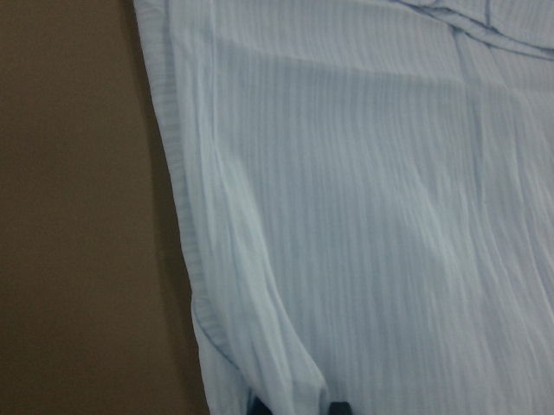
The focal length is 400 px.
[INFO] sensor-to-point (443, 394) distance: 0.170 m
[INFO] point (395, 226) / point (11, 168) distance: 0.169 m
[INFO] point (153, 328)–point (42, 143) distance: 0.091 m
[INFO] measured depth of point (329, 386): 0.162 m
